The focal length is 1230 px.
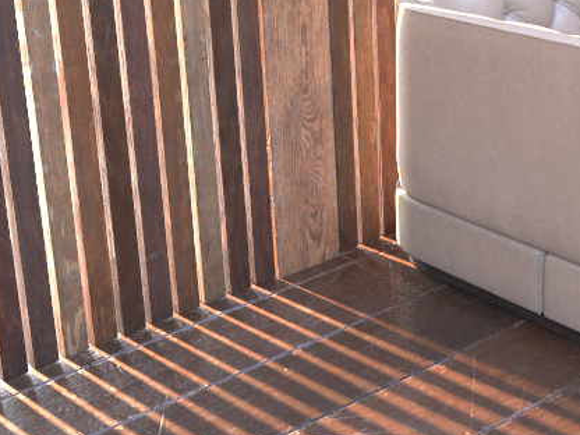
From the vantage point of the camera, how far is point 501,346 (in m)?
3.48

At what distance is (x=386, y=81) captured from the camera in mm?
4010

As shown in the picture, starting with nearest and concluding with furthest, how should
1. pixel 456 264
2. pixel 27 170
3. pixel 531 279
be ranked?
1. pixel 27 170
2. pixel 531 279
3. pixel 456 264

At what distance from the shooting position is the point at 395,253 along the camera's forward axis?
409 centimetres

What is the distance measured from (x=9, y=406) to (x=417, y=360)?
3.64 ft

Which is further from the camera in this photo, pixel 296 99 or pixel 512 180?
pixel 296 99

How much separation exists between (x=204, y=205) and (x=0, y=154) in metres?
0.68

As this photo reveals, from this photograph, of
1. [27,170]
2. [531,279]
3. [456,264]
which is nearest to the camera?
[27,170]

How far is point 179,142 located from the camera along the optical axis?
357cm

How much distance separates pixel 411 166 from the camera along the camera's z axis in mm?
3787

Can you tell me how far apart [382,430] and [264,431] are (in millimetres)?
296

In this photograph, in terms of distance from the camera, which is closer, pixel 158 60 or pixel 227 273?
pixel 158 60

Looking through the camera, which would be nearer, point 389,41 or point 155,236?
point 155,236

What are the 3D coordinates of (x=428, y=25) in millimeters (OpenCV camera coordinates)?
(403, -557, 3563)

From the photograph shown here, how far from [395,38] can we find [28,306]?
4.79 ft

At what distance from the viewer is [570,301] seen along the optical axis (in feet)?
11.2

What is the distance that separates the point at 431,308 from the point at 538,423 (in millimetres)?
661

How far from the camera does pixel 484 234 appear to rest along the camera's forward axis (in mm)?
3614

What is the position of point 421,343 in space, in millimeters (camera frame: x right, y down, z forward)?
(369, 351, 3520)

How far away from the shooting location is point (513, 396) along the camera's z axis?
3242 millimetres

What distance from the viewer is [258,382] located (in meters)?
3.37

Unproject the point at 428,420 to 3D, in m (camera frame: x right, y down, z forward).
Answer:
(0.35, 0.51, 3.16)

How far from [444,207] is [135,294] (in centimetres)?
95
